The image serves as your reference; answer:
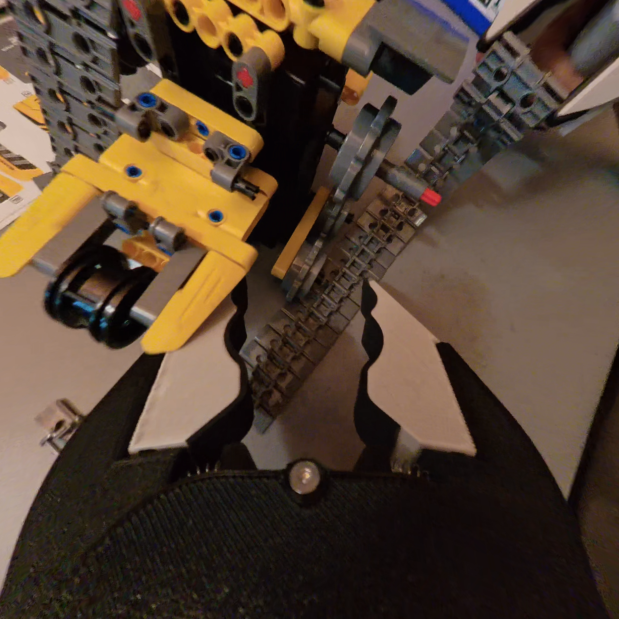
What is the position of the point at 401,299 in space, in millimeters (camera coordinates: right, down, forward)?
(64, -7, 189)

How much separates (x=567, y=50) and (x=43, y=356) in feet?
1.16

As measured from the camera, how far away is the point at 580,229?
250mm

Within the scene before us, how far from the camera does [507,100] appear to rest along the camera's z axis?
128 mm

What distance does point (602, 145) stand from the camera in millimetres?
299

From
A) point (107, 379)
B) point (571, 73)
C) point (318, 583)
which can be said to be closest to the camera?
point (318, 583)

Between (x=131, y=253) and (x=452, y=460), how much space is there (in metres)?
0.11

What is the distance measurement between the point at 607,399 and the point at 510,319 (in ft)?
0.28

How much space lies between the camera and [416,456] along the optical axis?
6.3cm

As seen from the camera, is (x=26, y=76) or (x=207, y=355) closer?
(x=207, y=355)

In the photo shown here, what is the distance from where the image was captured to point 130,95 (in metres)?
0.19

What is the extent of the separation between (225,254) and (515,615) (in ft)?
0.32

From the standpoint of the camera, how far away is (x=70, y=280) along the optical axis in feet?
0.26

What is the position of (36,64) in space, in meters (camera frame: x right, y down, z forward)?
(-0.095, -0.086, 0.093)

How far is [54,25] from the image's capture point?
0.271 ft

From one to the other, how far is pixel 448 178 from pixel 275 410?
0.18 meters

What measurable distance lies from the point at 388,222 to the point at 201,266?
0.498ft

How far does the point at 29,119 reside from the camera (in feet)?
0.55

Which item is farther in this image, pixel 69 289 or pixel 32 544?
pixel 69 289

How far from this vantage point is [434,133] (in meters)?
0.16

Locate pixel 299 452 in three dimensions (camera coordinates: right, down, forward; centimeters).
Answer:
(-0.5, 7.7, 14.7)

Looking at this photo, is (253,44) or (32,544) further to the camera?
(253,44)

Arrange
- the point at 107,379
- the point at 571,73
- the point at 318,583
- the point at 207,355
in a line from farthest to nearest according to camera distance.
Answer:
1. the point at 571,73
2. the point at 107,379
3. the point at 207,355
4. the point at 318,583
